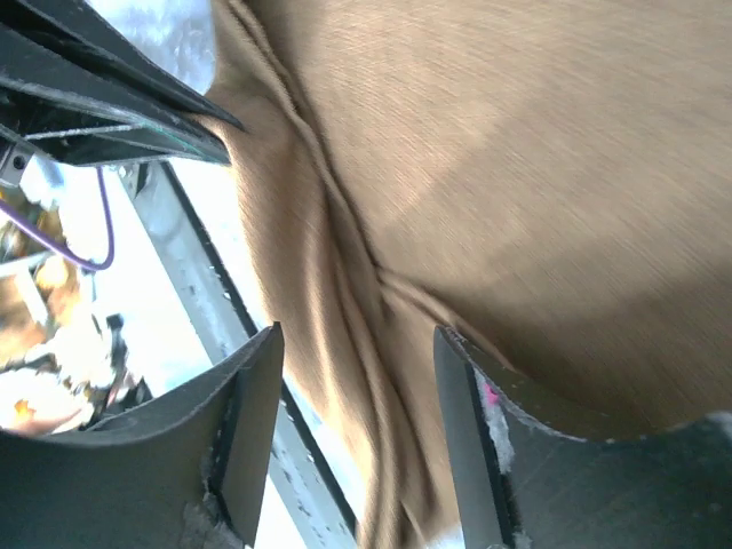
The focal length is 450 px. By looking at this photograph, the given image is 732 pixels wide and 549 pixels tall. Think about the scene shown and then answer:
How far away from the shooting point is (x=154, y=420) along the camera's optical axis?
0.076 metres

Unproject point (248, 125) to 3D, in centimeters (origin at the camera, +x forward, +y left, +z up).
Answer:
(18.0, 4.6, 6.1)

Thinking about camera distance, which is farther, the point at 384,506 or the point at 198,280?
the point at 198,280

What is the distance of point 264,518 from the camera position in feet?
1.607

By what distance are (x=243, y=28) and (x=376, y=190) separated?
0.095 m

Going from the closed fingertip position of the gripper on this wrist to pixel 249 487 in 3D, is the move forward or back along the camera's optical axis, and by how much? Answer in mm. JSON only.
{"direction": "back", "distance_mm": 43}

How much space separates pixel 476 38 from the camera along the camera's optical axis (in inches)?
4.67

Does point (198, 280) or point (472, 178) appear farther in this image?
point (198, 280)

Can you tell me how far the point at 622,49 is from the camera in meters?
0.095

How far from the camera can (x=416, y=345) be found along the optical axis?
175mm

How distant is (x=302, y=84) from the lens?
0.180 meters

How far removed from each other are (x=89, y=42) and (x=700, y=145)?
0.181 meters

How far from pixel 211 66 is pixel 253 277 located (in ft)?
0.428

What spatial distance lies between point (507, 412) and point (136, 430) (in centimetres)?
6.2

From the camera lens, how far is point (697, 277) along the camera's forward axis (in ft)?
0.328

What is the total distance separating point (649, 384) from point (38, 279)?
3331 mm

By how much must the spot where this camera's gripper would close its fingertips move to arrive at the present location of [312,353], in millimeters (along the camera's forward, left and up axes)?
(29, 18, -10)

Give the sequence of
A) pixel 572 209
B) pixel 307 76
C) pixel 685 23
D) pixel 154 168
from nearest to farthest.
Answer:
pixel 685 23 < pixel 572 209 < pixel 307 76 < pixel 154 168

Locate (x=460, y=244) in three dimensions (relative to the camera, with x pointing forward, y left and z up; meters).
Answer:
(0.149, -0.032, 0.010)

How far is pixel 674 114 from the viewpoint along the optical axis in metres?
0.092

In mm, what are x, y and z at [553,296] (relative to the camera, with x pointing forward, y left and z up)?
(129, -55, -6)

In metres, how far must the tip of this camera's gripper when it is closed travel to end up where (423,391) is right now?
0.044

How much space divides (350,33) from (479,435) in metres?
0.133

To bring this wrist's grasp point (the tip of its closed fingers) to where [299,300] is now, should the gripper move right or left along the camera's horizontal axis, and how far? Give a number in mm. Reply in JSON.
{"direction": "left", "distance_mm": 23}

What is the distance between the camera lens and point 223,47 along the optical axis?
0.662 feet

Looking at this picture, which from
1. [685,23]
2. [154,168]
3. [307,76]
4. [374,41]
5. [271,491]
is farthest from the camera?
[271,491]

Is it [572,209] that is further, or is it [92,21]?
[92,21]
